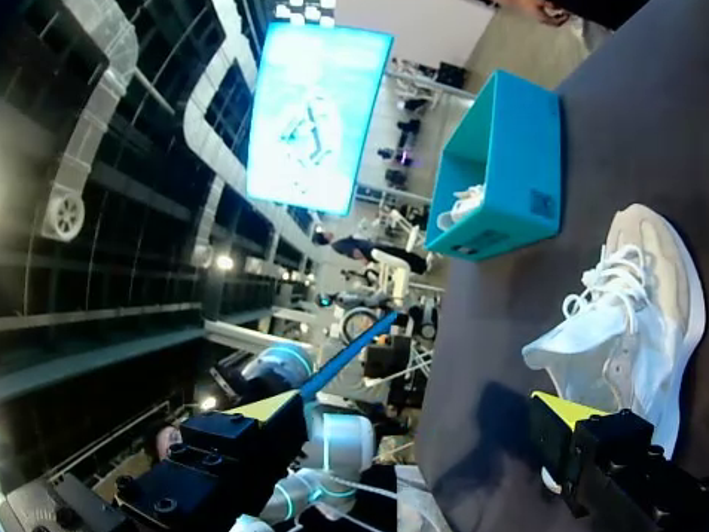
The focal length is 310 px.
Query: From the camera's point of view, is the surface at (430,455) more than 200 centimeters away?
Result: No.
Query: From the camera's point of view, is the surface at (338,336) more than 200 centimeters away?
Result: Yes.
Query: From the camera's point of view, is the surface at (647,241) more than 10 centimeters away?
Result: Yes.
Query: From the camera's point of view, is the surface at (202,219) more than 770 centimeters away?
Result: No.
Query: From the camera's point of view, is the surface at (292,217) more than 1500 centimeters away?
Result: No.
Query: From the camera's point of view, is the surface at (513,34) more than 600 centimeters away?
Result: No.
